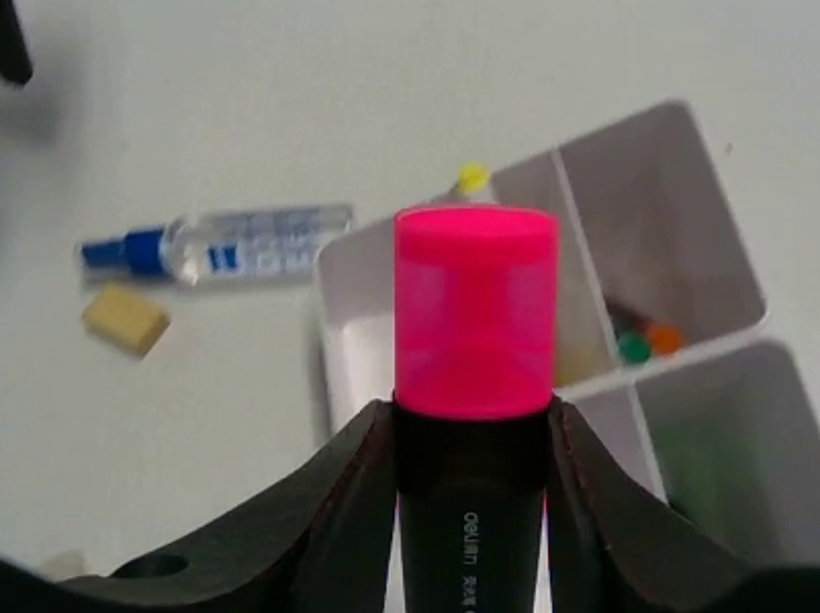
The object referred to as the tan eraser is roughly 36 millimetres long.
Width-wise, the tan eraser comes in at 25 millimetres.
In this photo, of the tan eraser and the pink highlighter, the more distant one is the tan eraser.
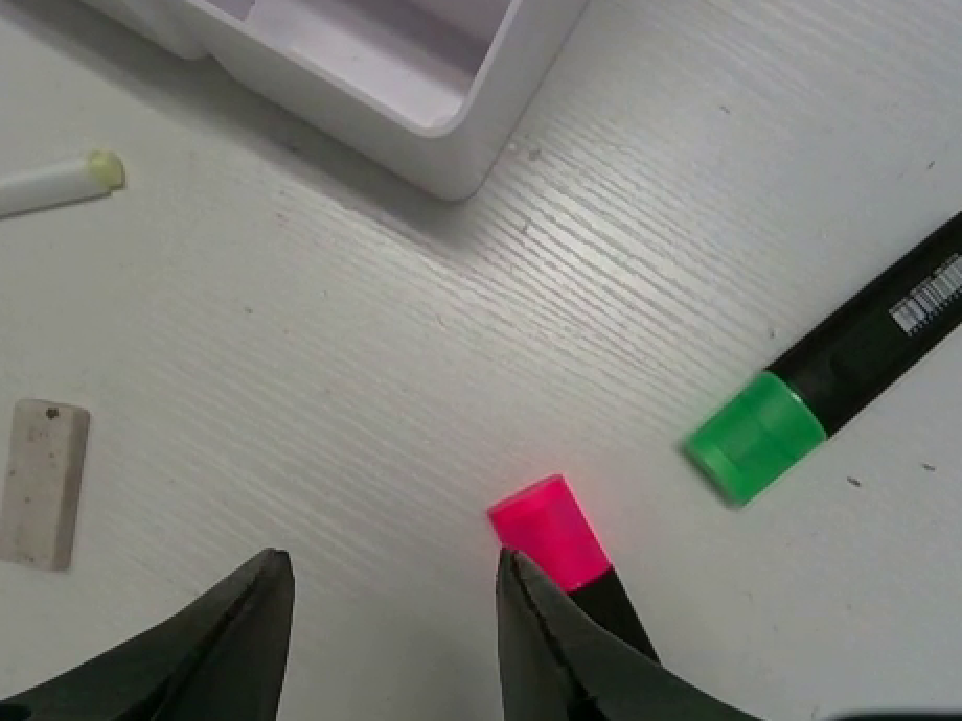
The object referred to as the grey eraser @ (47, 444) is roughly 54 millimetres long.
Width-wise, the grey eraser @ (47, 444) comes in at 23 millimetres.
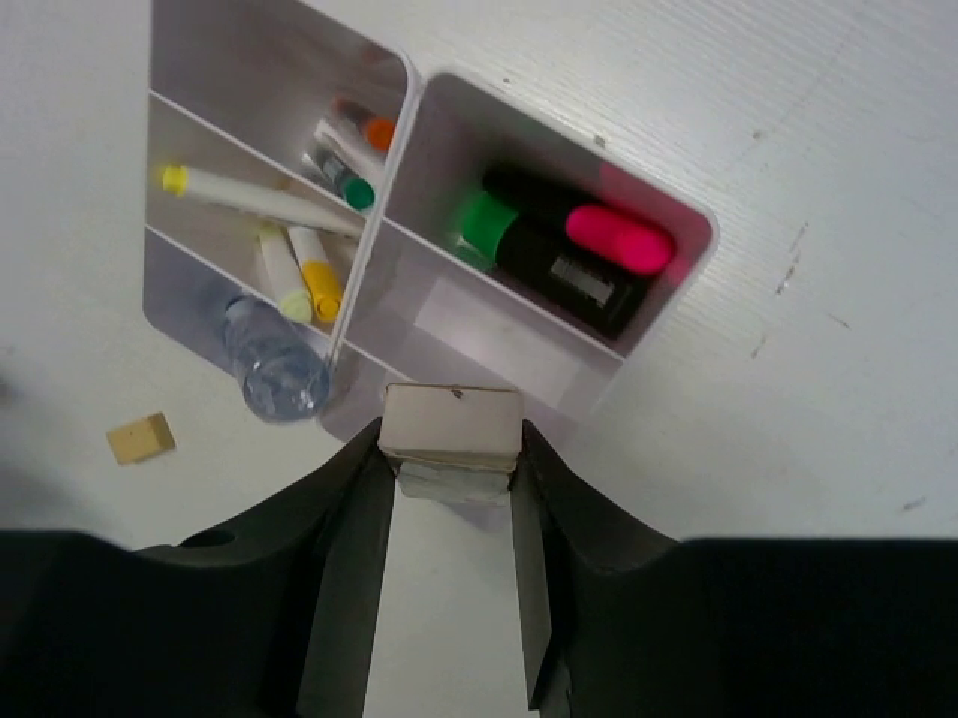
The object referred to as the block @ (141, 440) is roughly 35 millimetres long.
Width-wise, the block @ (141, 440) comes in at 22 millimetres.
